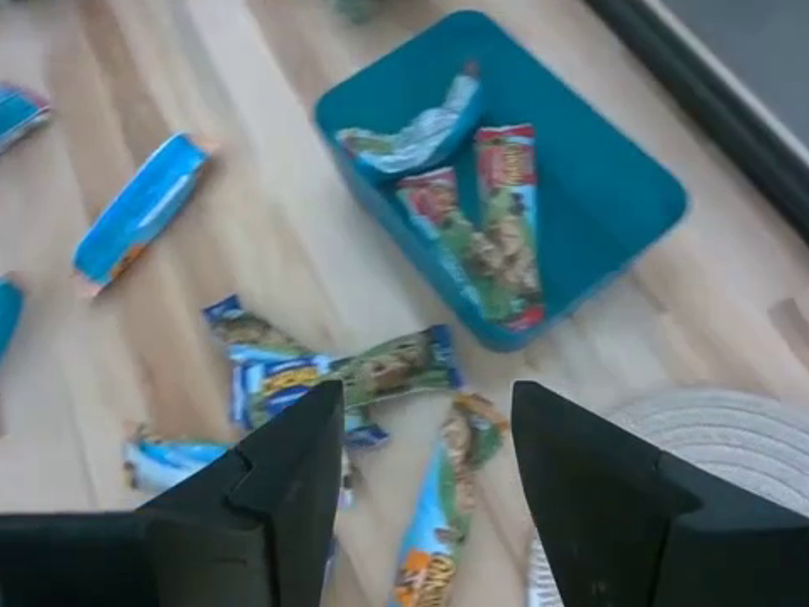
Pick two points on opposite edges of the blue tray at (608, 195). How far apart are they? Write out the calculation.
True span ~ 19.0 cm
Opposite edges: (396, 50), (600, 287)
Span in the image = sqrt((600 - 396)**2 + (287 - 50)**2) = 313 px
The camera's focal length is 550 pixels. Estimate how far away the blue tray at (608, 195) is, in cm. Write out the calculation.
Distance = focal length * true span / span in the image = 550 * 19.0 / 313 = 33.4 cm
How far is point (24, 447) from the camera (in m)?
0.34
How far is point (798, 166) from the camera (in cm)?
32.9
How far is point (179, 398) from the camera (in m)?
0.34
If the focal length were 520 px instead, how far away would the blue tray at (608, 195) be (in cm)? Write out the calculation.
Distance = focal length * true span / span in the image = 520 * 19.0 / 313 = 31.6 cm
